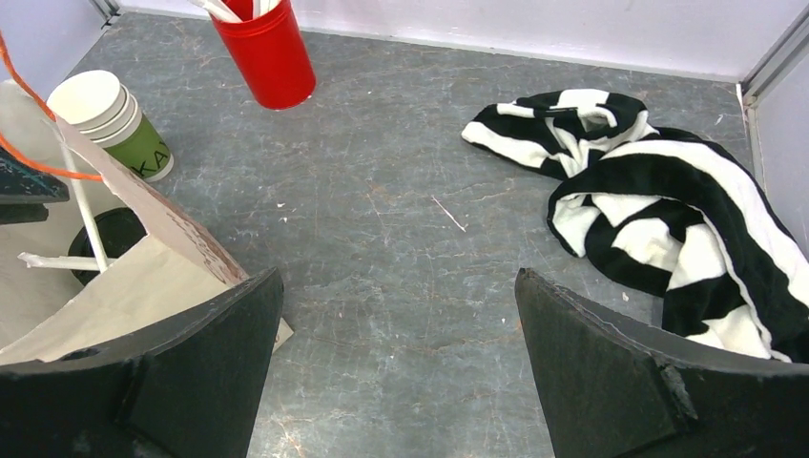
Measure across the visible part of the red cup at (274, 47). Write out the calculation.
True span ≈ 10.0 cm
Edges: (234, 61), (301, 39)
Apparent span = √((301 - 234)² + (61 - 39)²) = 71 px
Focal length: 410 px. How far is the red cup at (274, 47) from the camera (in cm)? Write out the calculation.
Depth = focal length · true span / apparent span = 410 · 10.0 / 71 = 57.7 cm
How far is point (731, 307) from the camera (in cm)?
42.4
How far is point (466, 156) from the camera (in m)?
0.582
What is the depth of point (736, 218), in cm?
40.6
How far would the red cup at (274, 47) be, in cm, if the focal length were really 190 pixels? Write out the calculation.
Depth = focal length · true span / apparent span = 190 · 10.0 / 71 = 26.8 cm
